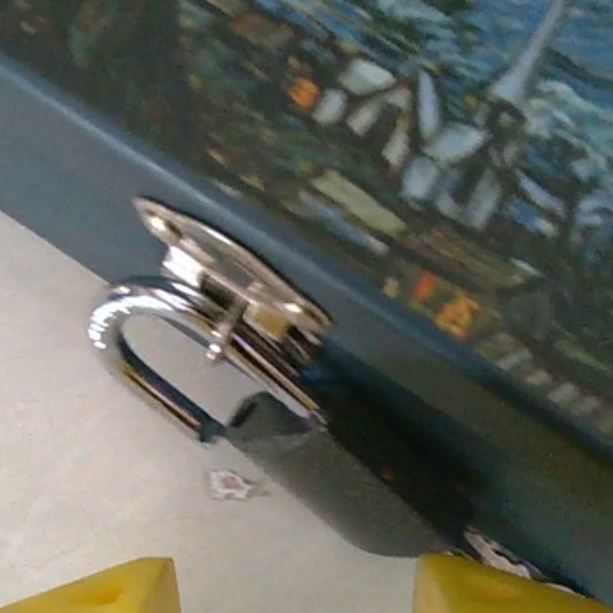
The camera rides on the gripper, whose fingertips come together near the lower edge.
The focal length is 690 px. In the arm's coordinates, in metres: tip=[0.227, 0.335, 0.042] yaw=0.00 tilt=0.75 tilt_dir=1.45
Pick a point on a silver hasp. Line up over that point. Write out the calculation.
Silver hasp: at (231, 279)
Spot straight below the gripper: (275, 581)
Gap right in the picture ≈ -0.010 m
Gap up in the picture ≈ 0.034 m
Picture right, in the arm's axes = (cos(yaw), sin(yaw)) = (cos(0.00), sin(0.00)) = (1.000, 0.000)
Picture up, in the arm's axes = (-sin(yaw), cos(yaw)) = (0.000, 1.000)
Move = gap right * picture right + gap up * picture up = -0.010 * (1.000, 0.000) + 0.034 * (0.000, 1.000) = (-0.010, 0.034) m
Goal = tip + move = (0.227, 0.335) + (-0.010, 0.034) = (0.217, 0.369) m
Distance to move = sqrt((-0.010)^2 + 0.034^2) = 0.035 m
Lined up to begin with (within 0.02 m)? 0.035 >= 0.02, so no
